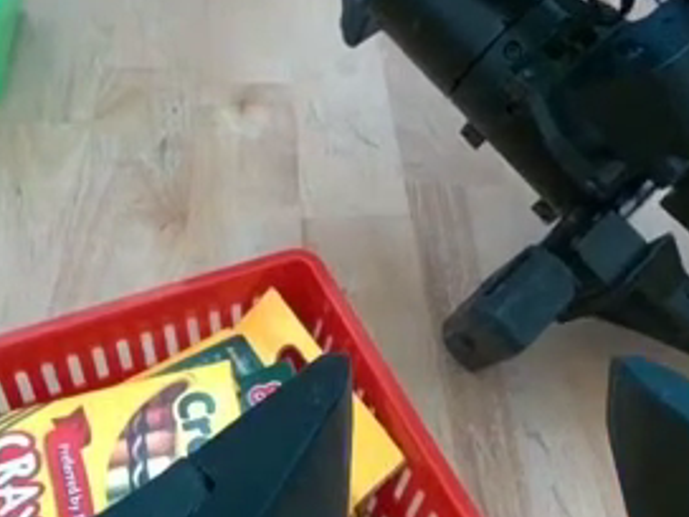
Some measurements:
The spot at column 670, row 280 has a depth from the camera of 284 millimeters.
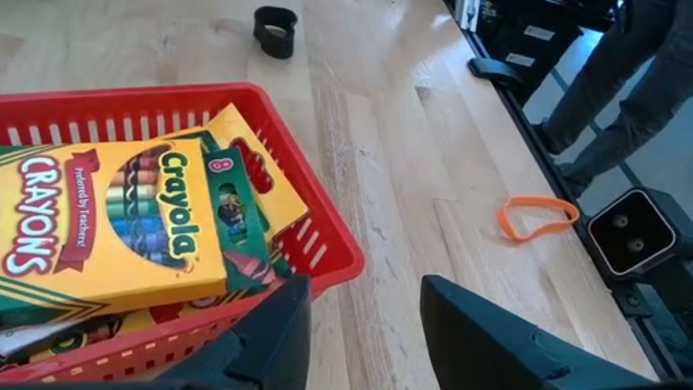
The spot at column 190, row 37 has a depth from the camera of 319 millimeters.
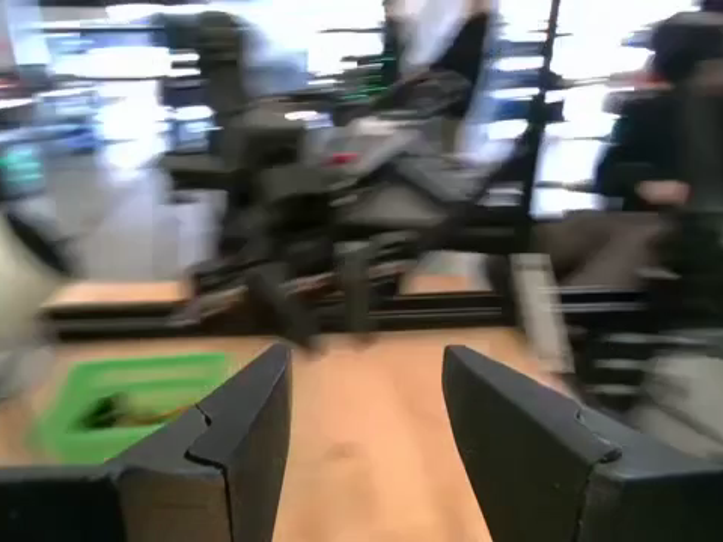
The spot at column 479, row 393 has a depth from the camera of 88 millimeters.
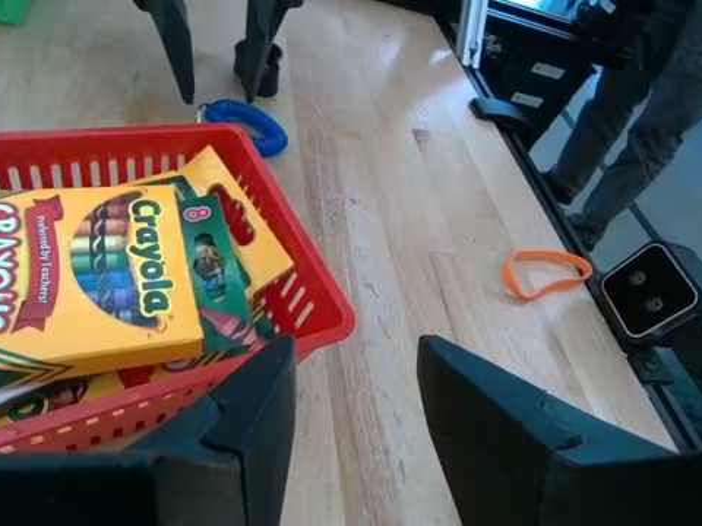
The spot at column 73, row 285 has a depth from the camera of 140 millimeters.
